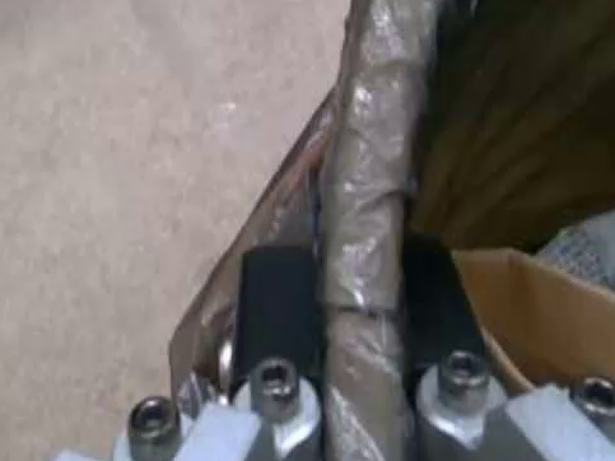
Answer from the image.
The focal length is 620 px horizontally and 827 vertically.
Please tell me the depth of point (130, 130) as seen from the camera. 84.1 centimeters.
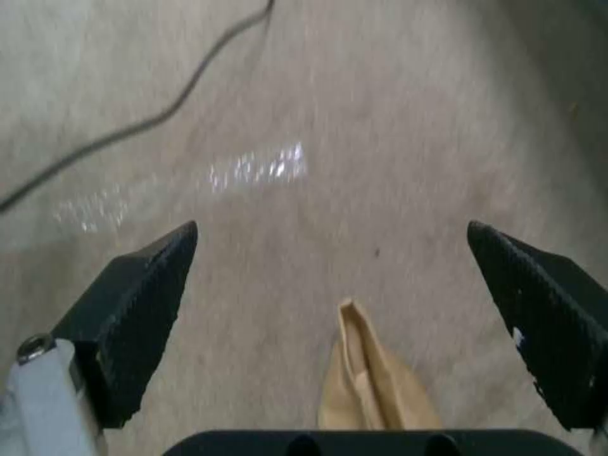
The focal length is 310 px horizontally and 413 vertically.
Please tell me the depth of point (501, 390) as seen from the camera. 29.5 centimeters.
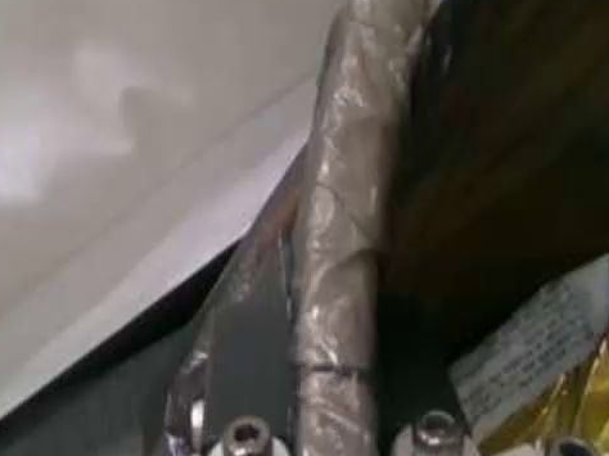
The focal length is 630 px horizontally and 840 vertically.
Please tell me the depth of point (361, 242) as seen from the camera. 11.0 centimeters.
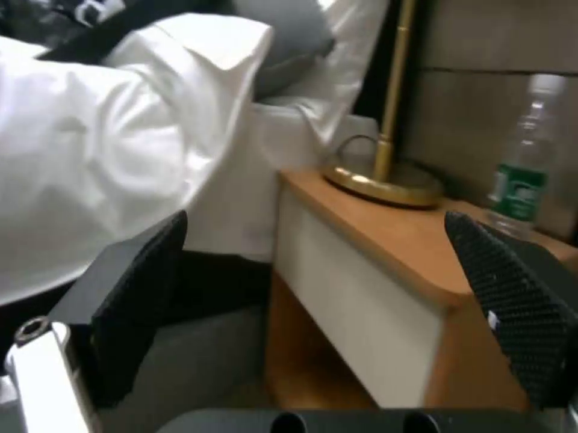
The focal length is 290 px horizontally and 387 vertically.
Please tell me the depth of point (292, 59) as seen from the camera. 54.5 centimeters.
